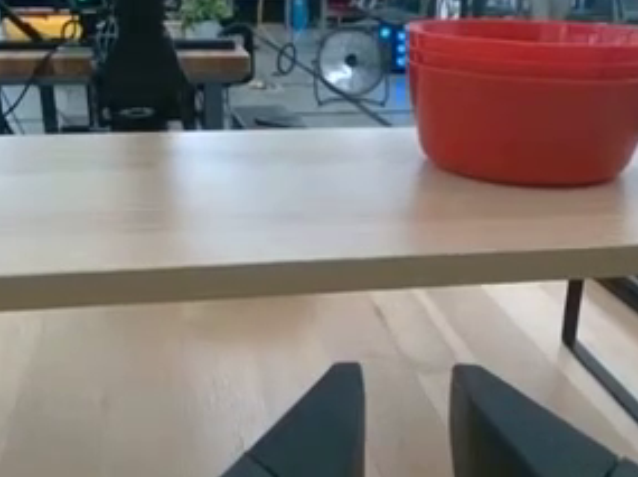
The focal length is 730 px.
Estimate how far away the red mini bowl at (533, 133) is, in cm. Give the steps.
Actual size ≈ 4.5 cm
Opposite edges: (534, 185), (538, 80)
Apparent size = √((538 - 534)² + (185 - 80)²) = 105 px
Distance = focal length × actual size / apparent size = 730 × 4.5 / 105 = 31.3 cm
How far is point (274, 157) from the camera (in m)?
0.35
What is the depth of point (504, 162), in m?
0.32
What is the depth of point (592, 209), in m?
0.30
